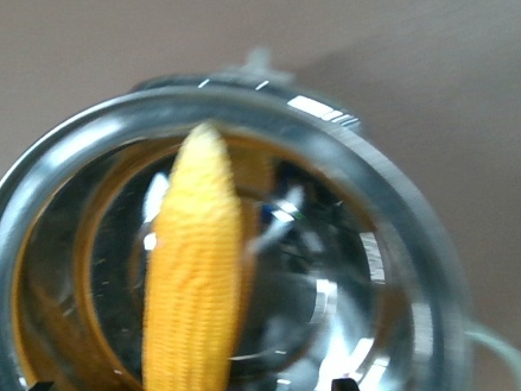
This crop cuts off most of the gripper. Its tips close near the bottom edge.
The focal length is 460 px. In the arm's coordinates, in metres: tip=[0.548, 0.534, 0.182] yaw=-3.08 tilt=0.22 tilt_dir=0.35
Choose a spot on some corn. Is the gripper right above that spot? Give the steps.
Corn: at (190, 289)
Going straight down, the gripper lands at: (233, 315)
Offset right in the image ≈ -0.018 m
Offset up in the image ≈ 0.017 m
Image right, in the arm's axes = (cos(yaw), sin(yaw)) = (cos(-3.08), sin(-3.08)) = (-0.998, -0.062)
Image up, in the arm's axes = (-sin(yaw), cos(yaw)) = (0.062, -0.998)
Move = offset right × image right + offset up × image up = -0.018 × (-0.998, -0.062) + 0.017 × (0.062, -0.998) = (0.019, -0.016) m
New position = tip + move = (0.548, 0.534) + (0.019, -0.016) = (0.567, 0.518) m
Distance to move = √(0.019² + (-0.016)²) = 0.025 m
Lined up (within 0.02 m)? 0.025 ≥ 0.02, so no
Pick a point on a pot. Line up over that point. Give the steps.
Pot: at (417, 228)
Going straight down, the gripper lands at: (233, 315)
Offset right in the image ≈ 0.080 m
Offset up in the image ≈ 0.051 m
Image right, in the arm's axes = (cos(yaw), sin(yaw)) = (cos(-3.08), sin(-3.08)) = (-0.998, -0.062)
Image up, in the arm's axes = (-sin(yaw), cos(yaw)) = (0.062, -0.998)
Move = offset right × image right + offset up × image up = 0.080 × (-0.998, -0.062) + 0.051 × (0.062, -0.998) = (-0.077, -0.056) m
New position = tip + move = (0.548, 0.534) + (-0.077, -0.056) = (0.471, 0.478) m
Distance to move = √((-0.077)² + (-0.056)²) = 0.095 m
Lined up already (within 0.02 m)? 0.095 ≥ 0.02, so no
